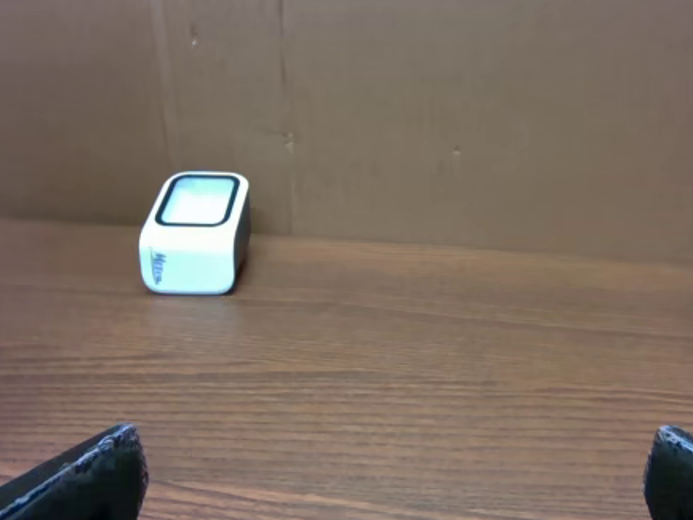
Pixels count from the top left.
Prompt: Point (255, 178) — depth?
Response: About 64.3 centimeters.

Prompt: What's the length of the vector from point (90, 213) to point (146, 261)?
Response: About 25.0 centimeters.

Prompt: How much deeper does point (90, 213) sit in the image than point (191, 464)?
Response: About 37.5 centimeters.

